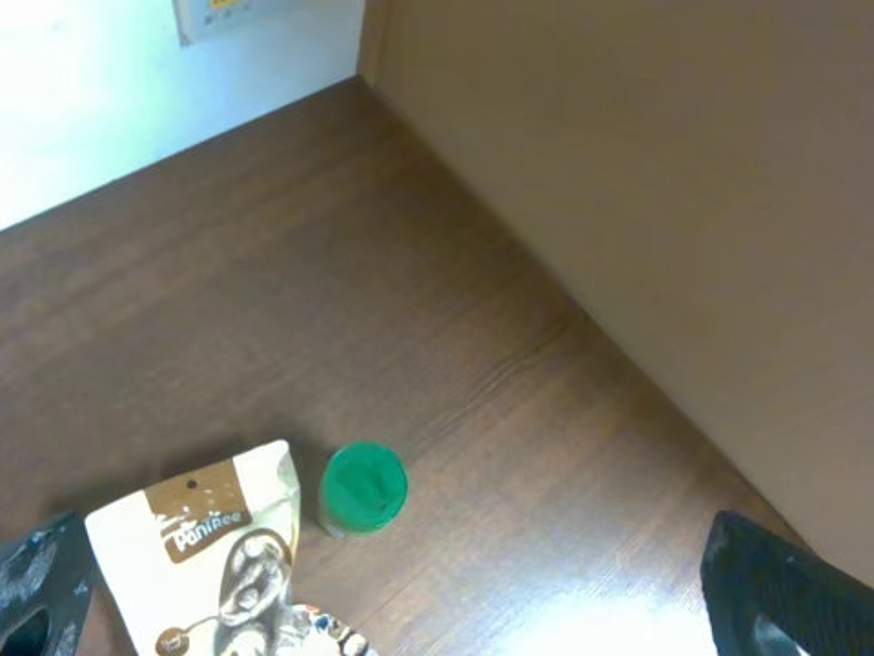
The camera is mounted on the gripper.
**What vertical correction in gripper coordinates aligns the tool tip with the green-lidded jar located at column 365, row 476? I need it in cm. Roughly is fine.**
down by 22cm

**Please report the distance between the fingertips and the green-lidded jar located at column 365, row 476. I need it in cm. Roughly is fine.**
37cm

